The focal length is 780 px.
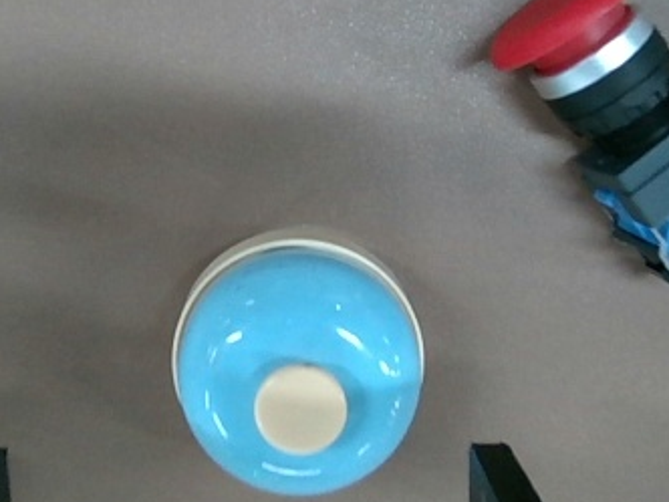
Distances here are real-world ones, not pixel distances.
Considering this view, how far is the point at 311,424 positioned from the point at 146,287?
0.202 feet

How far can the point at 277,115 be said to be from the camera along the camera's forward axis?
19.7 cm

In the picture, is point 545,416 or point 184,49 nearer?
point 184,49

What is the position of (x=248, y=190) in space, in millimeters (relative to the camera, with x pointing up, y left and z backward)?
(16, 22, -201)

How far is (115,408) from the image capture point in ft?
0.694

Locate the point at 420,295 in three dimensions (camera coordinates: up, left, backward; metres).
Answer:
(-0.011, -0.022, -0.210)

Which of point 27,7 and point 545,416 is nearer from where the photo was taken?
point 27,7

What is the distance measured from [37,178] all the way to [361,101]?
0.086 m

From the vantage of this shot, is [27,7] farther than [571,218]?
No

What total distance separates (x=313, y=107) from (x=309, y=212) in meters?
0.027

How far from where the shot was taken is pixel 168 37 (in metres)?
0.191

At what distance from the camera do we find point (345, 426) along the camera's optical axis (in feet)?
0.580

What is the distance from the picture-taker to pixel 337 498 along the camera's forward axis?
0.221m

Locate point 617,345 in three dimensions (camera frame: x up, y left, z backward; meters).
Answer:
(-0.025, -0.075, -0.216)

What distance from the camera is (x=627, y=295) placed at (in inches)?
8.37

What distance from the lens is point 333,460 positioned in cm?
18.0

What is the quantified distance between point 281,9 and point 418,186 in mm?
57

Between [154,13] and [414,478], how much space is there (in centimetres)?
14.2

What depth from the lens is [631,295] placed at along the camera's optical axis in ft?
0.698

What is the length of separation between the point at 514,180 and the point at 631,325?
0.051 m

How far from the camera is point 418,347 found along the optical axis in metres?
0.193
